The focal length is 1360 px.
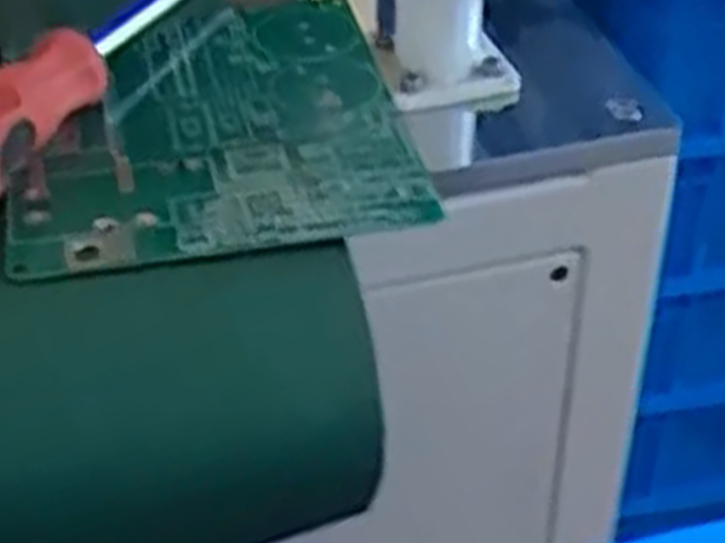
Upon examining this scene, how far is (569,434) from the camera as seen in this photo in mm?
720

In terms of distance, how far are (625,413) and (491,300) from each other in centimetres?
12.8

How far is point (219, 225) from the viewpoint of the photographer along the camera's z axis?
0.382 metres

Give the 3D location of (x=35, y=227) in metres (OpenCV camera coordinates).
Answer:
(-0.092, -0.013, 0.381)

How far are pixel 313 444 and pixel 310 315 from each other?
1.50 inches

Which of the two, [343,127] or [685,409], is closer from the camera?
[343,127]

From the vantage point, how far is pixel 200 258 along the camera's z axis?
0.372 meters

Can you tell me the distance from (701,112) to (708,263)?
0.119 metres

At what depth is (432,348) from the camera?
65.6 cm

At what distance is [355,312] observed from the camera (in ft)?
1.258

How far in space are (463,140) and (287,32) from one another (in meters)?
0.204

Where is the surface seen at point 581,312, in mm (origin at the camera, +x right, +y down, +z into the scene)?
(106, 20, 672)

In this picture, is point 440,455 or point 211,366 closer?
point 211,366

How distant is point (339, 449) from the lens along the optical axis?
15.33 inches

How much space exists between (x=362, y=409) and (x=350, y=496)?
32 mm

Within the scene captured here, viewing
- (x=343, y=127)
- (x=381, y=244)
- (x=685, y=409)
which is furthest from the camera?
(x=685, y=409)

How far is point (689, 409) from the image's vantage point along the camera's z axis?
3.239 feet

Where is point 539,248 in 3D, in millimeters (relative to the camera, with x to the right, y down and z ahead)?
(81, -11, 631)

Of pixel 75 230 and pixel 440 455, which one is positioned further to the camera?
pixel 440 455

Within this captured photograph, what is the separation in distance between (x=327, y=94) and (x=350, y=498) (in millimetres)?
130

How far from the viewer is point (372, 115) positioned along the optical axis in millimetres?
426

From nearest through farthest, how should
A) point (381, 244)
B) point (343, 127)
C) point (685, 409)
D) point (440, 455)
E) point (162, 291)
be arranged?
point (162, 291) → point (343, 127) → point (381, 244) → point (440, 455) → point (685, 409)

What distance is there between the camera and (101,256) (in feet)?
1.224
